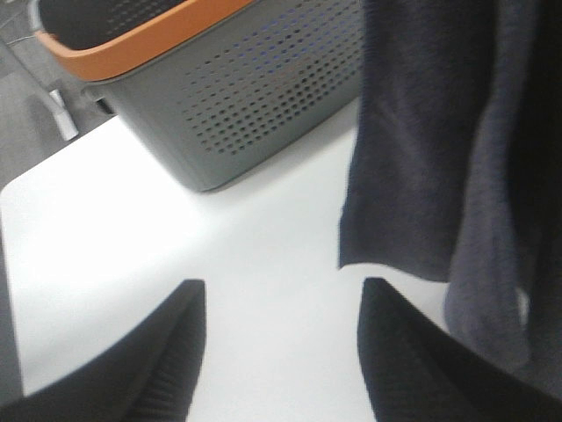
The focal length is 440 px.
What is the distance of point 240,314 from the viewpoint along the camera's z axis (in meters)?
0.37

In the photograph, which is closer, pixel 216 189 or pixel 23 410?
pixel 23 410

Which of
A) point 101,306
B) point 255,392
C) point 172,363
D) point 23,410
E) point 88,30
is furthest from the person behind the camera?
point 88,30

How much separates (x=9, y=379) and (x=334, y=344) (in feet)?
0.95

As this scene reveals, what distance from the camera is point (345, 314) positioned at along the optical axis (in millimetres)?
341

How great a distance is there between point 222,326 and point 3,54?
1.83 m

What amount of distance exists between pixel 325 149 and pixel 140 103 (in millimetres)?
189

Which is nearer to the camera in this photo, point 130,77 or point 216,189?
point 130,77

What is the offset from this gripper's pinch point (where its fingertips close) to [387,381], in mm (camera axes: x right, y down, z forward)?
(23, 9, -24)

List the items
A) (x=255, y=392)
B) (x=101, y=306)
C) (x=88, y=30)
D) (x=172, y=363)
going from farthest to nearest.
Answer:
(x=88, y=30)
(x=101, y=306)
(x=255, y=392)
(x=172, y=363)

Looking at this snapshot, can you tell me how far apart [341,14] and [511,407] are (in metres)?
0.41

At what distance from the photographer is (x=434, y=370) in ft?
0.24

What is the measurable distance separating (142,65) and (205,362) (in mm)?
238

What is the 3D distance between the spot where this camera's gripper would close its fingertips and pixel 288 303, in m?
0.25

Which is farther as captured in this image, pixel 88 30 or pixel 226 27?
pixel 88 30

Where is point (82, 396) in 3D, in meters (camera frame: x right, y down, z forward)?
(-0.029, 0.030, 0.066)

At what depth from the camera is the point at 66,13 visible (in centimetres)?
47.5

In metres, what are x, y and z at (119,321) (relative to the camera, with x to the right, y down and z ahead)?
(-0.146, 0.113, 0.399)

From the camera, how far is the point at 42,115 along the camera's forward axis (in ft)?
6.89

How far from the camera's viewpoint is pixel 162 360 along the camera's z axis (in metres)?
0.08

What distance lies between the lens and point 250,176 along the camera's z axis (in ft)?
1.53

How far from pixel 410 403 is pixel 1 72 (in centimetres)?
307.0

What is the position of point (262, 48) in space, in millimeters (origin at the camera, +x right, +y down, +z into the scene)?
(-16, -130, 390)

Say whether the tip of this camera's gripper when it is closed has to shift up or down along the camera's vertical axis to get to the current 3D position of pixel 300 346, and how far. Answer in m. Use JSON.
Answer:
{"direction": "down", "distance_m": 0.084}

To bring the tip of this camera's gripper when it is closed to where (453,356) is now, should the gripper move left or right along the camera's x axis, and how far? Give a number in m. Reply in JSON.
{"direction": "right", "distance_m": 0.031}

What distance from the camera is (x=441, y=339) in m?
0.09

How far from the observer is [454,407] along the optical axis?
0.06 m
